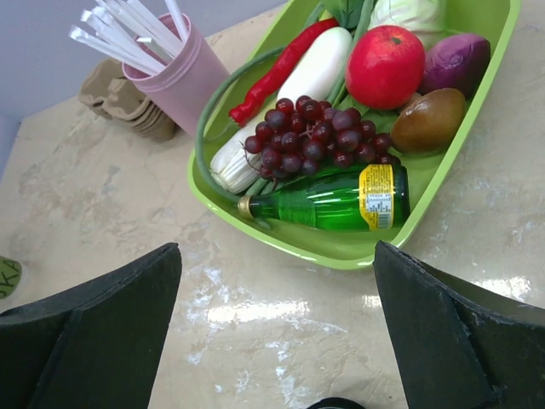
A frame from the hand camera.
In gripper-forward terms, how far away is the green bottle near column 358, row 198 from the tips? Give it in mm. 130 millimeters.
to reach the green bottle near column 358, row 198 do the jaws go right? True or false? True.
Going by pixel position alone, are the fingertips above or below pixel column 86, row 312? Above.
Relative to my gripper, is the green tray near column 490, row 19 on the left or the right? Right.
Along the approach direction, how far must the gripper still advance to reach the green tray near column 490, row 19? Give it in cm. 30.0 centimeters.
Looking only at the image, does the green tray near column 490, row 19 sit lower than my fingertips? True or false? False.
